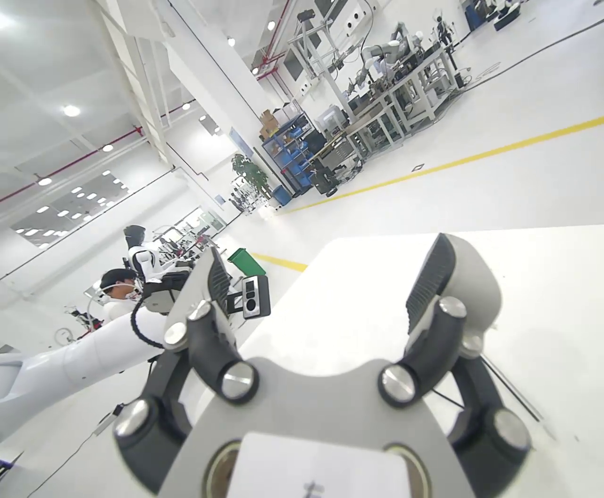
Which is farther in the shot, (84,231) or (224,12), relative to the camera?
(84,231)

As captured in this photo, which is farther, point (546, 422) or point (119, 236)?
point (119, 236)

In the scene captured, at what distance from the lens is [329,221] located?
295.7 centimetres

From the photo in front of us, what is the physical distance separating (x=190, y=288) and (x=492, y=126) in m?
2.889

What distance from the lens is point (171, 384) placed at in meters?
0.067

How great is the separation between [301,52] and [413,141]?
2544mm

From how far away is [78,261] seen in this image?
17.176 feet

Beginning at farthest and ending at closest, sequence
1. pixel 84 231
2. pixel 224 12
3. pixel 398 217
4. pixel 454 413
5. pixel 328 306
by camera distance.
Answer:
pixel 84 231 > pixel 224 12 > pixel 398 217 > pixel 328 306 > pixel 454 413

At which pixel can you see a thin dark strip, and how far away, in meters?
(515, 394), 0.206 meters

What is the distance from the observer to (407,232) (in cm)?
168.4

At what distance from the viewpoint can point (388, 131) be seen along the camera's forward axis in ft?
12.420

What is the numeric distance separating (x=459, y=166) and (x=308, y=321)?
2.111 meters

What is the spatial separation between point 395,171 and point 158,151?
6.844m

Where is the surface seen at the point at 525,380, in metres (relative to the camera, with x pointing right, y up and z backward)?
(0.205, -0.148, -0.209)

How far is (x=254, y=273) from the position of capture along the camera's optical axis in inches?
112.29

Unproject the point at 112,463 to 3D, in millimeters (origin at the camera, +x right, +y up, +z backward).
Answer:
(-1775, -1965, -1760)

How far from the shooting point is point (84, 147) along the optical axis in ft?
17.410

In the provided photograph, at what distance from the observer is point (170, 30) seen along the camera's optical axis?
12.780ft
